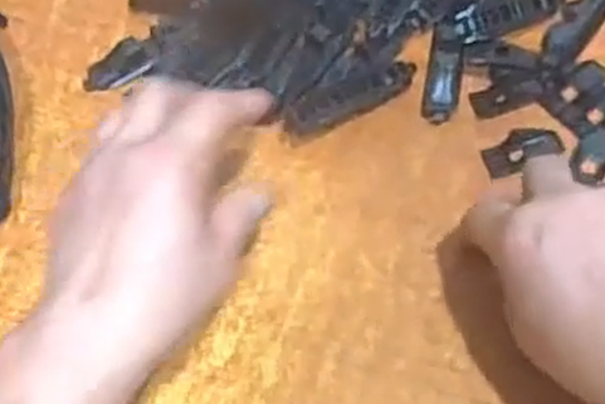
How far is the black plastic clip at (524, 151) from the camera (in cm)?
49.0
